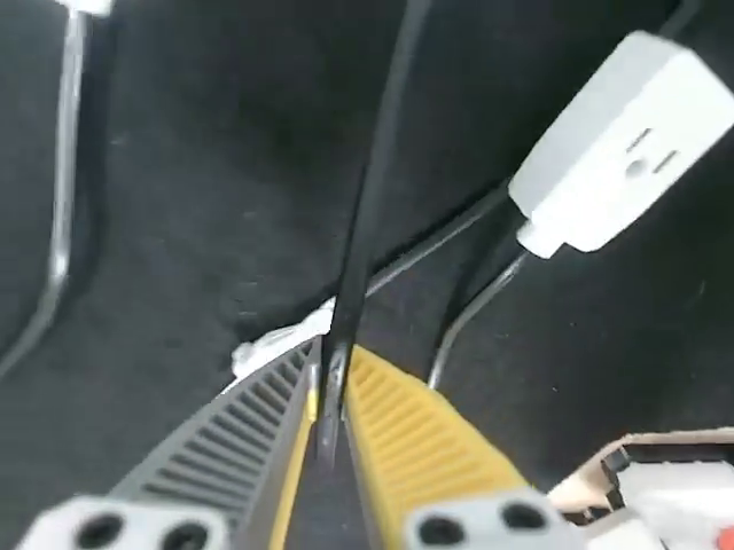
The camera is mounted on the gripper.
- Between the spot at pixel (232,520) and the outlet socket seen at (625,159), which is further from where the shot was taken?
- That would be the outlet socket seen at (625,159).
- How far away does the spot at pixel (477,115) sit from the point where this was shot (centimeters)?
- 13.7 centimeters, roughly.
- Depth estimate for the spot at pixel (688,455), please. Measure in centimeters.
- Depth: 23.0 centimeters.
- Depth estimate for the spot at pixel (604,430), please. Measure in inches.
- I'd say 8.4 inches.
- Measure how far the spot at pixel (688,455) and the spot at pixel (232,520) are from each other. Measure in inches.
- Estimated: 9.1 inches.
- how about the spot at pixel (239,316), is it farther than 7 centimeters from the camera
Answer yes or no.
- Yes.
